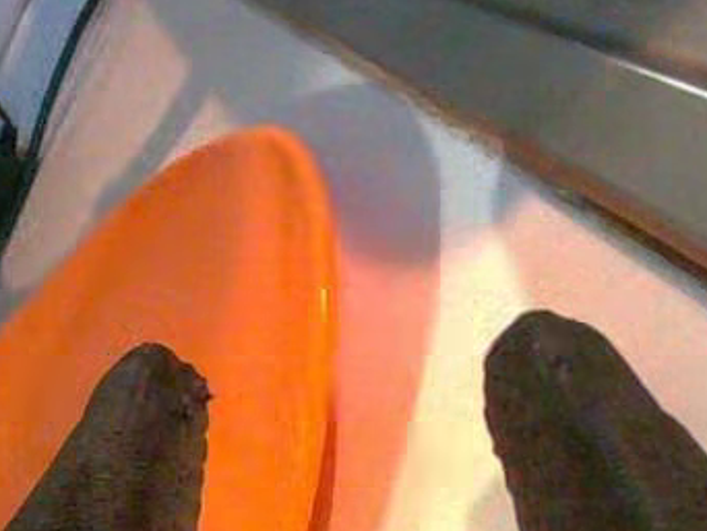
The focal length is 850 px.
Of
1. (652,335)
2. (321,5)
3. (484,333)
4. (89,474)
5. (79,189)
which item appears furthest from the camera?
(79,189)

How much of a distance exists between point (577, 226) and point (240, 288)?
90 mm

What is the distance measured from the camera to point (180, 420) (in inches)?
3.52

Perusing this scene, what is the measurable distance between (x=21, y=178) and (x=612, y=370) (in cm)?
41.9

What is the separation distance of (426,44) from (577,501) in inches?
5.33

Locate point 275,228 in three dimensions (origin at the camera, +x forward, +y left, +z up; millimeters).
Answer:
(194, 18, 8)

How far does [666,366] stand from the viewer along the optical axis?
11.3 cm

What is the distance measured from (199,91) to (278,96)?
0.069m

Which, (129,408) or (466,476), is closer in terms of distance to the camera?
(129,408)

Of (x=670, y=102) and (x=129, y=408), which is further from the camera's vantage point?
(x=670, y=102)

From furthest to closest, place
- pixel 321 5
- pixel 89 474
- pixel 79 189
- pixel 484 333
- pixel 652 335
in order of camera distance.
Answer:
pixel 79 189, pixel 321 5, pixel 484 333, pixel 652 335, pixel 89 474

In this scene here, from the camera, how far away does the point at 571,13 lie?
0.525 feet

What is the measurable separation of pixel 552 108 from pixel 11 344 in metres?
0.242

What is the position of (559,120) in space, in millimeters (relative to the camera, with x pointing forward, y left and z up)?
(148, -35, 24)

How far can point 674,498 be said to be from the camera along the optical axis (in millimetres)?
68

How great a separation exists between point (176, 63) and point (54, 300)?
111 mm

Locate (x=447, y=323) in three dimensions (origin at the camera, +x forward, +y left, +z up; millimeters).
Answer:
(150, -17, -11)

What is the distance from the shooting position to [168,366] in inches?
3.70

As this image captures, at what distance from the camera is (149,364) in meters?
0.092

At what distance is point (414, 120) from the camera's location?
0.183 meters

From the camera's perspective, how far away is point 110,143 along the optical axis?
1.200 ft

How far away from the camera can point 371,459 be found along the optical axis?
14.8 cm
